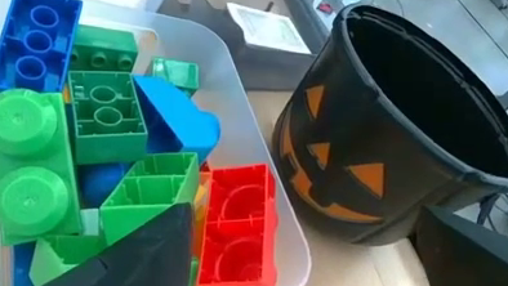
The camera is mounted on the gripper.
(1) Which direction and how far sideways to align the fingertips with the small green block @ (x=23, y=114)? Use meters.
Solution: For the small green block @ (x=23, y=114): 0.109 m left.
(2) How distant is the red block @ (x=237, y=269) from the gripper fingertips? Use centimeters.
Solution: That's about 8.7 cm.
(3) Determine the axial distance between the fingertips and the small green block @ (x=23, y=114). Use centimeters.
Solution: Roughly 6.5 cm.
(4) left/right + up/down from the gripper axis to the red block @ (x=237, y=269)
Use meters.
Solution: In the gripper's own frame, pointing the fingers straight at the red block @ (x=237, y=269) calls for a shift of 0.025 m left and 0.058 m down.
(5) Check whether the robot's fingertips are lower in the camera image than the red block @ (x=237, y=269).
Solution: No.
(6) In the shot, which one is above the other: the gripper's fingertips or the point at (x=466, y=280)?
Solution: The gripper's fingertips appear above the point at (x=466, y=280) in the shot.
